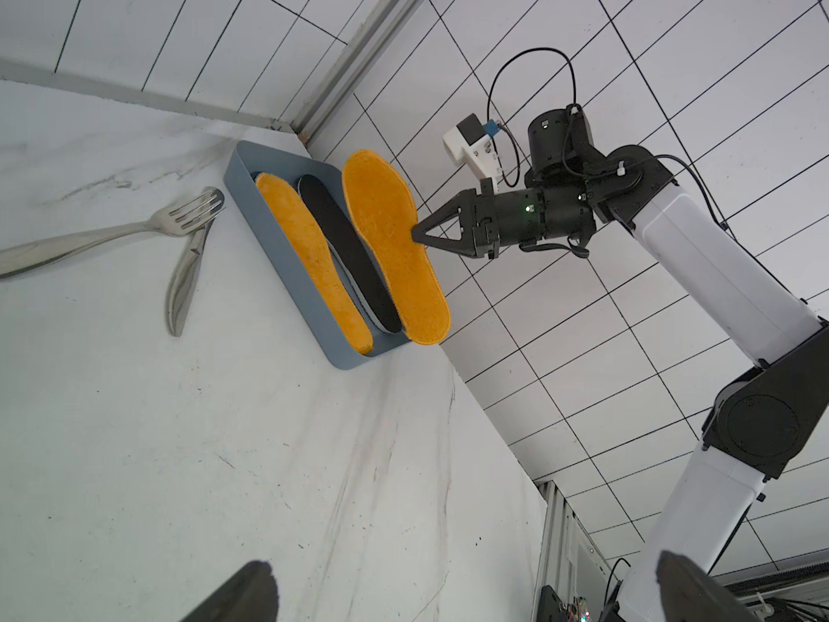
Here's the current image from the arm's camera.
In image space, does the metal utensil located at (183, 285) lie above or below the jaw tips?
The metal utensil located at (183, 285) appears above the jaw tips in the camera image.
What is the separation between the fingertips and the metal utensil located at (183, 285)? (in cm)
I'd put it at 35.7 cm.
